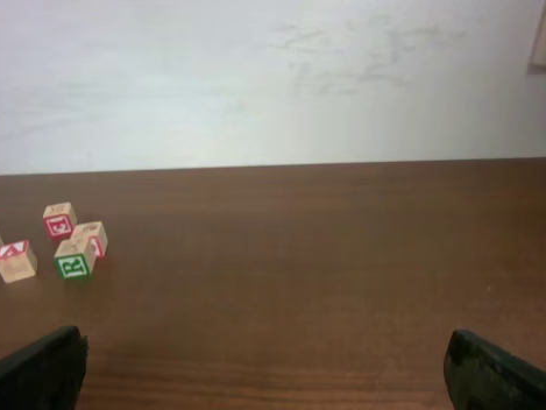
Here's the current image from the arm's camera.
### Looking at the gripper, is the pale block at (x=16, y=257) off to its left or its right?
Relative to the end effector, the pale block at (x=16, y=257) falls on the left.

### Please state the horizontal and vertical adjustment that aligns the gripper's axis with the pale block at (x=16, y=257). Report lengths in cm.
To center the pale block at (x=16, y=257) on the tool axis, the gripper moves 25.8 cm to the left and 13.8 cm down.

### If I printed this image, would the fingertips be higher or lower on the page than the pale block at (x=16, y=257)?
The fingertips are lower in the image.

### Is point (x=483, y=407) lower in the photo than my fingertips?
Yes.

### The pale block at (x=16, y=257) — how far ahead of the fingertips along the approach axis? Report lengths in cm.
The pale block at (x=16, y=257) lies ahead of the gripper tips, along the gripper axis, by 25.9 cm.

